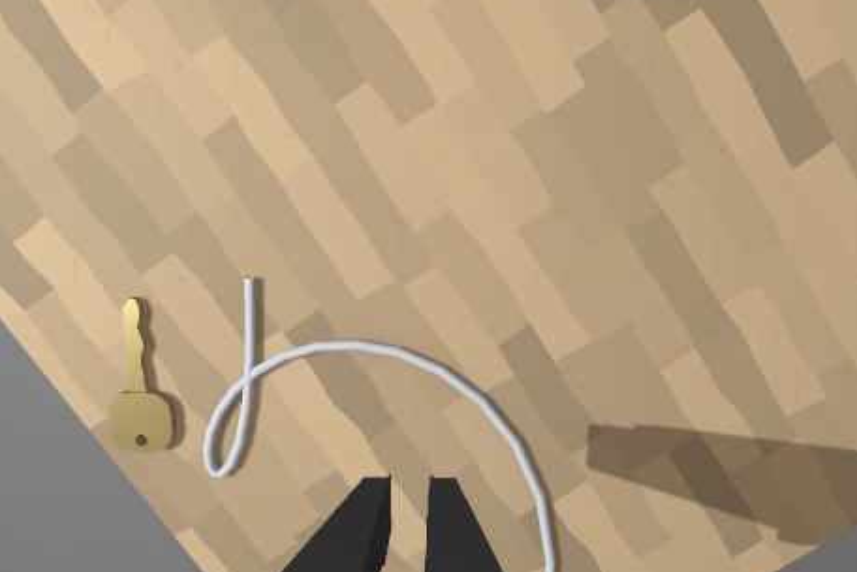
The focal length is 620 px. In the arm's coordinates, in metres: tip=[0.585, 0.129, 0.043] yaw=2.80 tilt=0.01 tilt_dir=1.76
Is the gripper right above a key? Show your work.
Key: at (140, 397)
Going straight down, the gripper lands at: (424, 406)
Gap right in the image: about -0.092 m
Gap up in the image: about 0.003 m
Image right, in the arm's axes = (cos(yaw), sin(yaw)) = (cos(2.80), sin(2.80)) = (-0.942, 0.335)
Image up, in the arm's axes = (-sin(yaw), cos(yaw)) = (-0.335, -0.942)
Move = gap right * image right + gap up * image up = -0.092 * (-0.942, 0.335) + 0.003 * (-0.335, -0.942) = (0.086, -0.034) m
New position = tip + move = (0.585, 0.129) + (0.086, -0.034) = (0.671, 0.095) m
Distance to move = sqrt(0.086^2 + (-0.034)^2) = 0.092 m
Lined up (within 0.02 m)? 0.092 >= 0.02, so no
